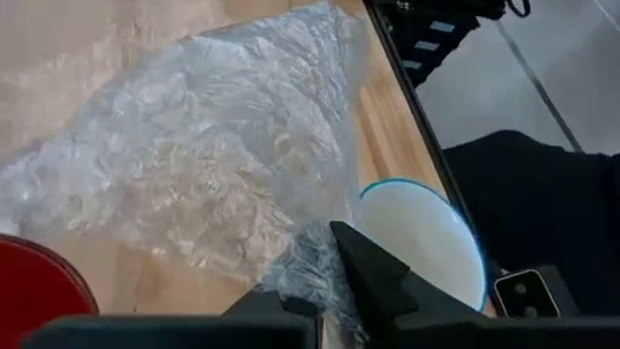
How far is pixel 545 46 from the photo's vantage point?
2.428 meters

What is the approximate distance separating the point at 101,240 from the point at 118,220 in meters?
0.016

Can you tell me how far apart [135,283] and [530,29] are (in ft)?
9.551

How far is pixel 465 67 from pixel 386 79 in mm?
1801

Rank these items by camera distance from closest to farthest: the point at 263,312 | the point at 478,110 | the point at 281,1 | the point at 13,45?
the point at 263,312
the point at 13,45
the point at 281,1
the point at 478,110

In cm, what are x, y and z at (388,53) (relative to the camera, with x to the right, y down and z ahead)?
(9.6, -14.8, 46.2)

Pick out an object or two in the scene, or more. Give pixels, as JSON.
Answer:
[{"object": "clear bubble wrap sheet", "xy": [209, 158]}]

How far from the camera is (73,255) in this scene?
222 mm

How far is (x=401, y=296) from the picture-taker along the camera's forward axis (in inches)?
2.54

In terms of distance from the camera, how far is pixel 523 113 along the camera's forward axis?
201.6 centimetres

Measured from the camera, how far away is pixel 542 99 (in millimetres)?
2172

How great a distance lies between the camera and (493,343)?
0.118 feet

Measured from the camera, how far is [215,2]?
379 millimetres

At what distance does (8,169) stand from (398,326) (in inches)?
10.65

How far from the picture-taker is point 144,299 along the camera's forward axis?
0.746ft

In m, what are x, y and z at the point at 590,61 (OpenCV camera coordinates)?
(1.808, -0.727, 2.471)

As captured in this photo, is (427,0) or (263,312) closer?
(263,312)

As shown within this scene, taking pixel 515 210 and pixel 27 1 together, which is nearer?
pixel 27 1
